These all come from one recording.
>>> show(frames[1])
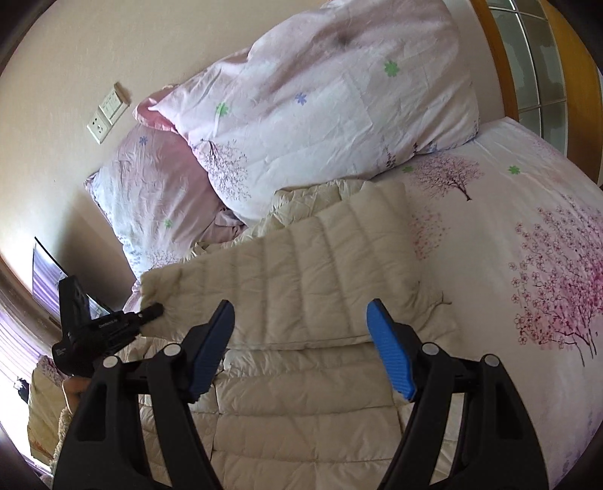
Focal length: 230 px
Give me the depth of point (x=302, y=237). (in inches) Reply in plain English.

Its depth is about 11.6 inches.

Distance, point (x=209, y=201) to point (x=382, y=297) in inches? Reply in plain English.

About 16.1 inches, straight-line.

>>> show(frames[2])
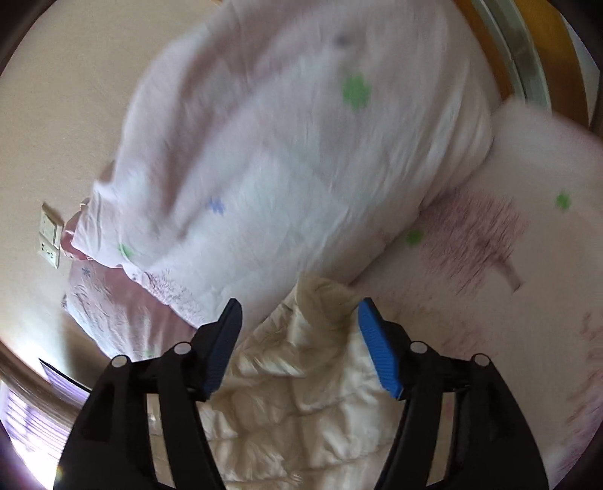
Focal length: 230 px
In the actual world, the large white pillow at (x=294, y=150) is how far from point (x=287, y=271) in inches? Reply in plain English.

Somewhere around 4.6 inches.

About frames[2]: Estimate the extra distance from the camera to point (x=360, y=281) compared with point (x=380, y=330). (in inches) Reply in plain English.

Roughly 6.9 inches farther from the camera.

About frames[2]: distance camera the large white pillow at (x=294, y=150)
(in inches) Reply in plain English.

Maybe 5.6 inches.

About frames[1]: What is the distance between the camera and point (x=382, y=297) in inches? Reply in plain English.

The camera is 7.4 inches from point (x=382, y=297).

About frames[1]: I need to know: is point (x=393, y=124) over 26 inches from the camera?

no

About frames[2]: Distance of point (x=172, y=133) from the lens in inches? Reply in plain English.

The camera is 4.7 inches from point (x=172, y=133).

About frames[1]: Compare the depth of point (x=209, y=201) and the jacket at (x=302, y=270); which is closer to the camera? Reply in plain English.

The jacket at (x=302, y=270) is in front.

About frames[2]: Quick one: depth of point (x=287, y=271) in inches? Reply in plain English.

Roughly 8.6 inches from the viewpoint.

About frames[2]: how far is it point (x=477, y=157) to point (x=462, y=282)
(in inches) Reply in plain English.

Roughly 5.8 inches.

